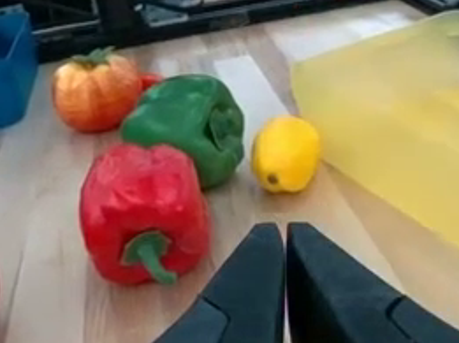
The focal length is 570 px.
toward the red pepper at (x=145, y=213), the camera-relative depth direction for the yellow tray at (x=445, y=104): closer
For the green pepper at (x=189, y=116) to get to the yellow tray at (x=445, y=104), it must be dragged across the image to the right.
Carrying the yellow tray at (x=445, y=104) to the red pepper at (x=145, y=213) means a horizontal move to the left in the frame.
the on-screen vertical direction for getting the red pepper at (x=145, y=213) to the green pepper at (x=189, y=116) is up
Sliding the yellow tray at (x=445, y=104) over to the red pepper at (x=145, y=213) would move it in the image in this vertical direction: down.
